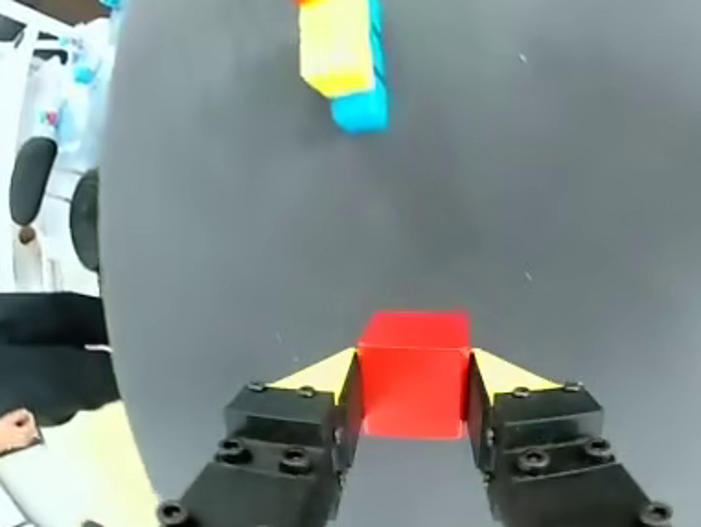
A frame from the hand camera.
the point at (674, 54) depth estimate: 0.18 metres
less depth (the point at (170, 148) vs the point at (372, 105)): the point at (372, 105)
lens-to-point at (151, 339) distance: 0.37 metres
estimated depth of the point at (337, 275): 0.28 metres
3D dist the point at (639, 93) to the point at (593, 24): 0.06 metres
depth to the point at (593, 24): 0.20 metres
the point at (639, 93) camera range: 0.19 metres
